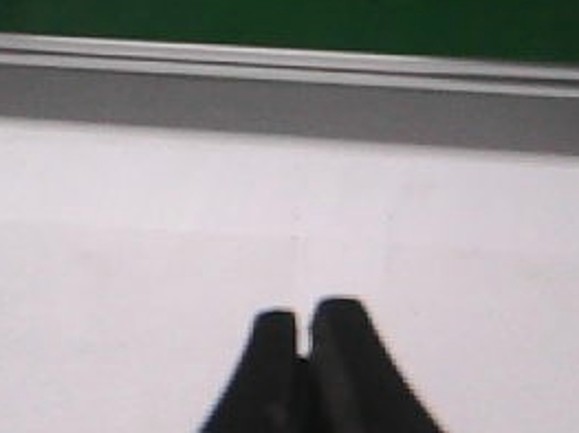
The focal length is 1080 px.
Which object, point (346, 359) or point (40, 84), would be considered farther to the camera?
point (40, 84)

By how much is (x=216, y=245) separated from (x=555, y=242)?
0.363 feet

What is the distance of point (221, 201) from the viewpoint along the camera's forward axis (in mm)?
369

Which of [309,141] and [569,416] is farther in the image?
[309,141]

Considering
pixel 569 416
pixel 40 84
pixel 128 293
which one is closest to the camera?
pixel 569 416

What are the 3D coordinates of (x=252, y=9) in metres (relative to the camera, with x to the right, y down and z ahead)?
(-0.011, -0.060, 0.310)

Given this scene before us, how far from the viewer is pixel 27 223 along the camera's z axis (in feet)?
1.23

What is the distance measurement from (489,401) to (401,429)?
0.846 ft

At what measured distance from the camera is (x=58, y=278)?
1.206ft

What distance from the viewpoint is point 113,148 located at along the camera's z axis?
381mm

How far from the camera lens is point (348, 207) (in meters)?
0.36

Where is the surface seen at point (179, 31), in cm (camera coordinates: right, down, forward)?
(-3.2, -5.3, 31.1)

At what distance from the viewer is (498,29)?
29.8 cm

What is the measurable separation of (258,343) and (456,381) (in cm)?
24.5

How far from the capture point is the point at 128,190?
0.38m

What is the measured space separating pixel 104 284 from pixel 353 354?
10.73 inches

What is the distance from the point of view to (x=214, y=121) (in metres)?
0.38

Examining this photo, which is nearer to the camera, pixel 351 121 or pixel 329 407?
pixel 329 407

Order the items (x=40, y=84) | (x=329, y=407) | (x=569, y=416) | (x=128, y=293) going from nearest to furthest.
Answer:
(x=329, y=407) < (x=569, y=416) < (x=128, y=293) < (x=40, y=84)

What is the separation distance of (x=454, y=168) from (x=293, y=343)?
0.26 meters

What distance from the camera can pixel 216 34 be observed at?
0.31 m

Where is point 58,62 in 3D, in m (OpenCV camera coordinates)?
(-0.071, -0.047, 0.330)
